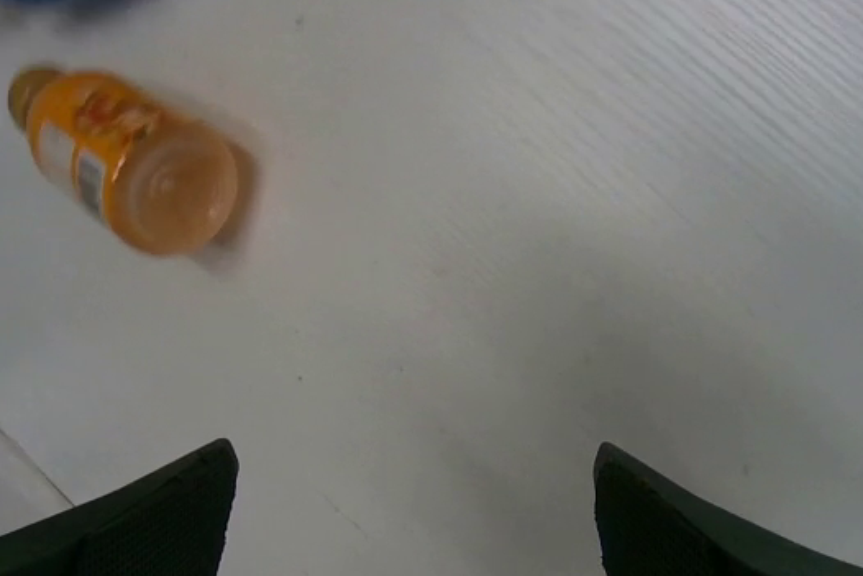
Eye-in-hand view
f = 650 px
The true length of the small orange bottle, not its pixel size, is 118 millimetres.
For the small orange bottle, the width is 54 millimetres.
The range from the camera to the small orange bottle is 265 millimetres.
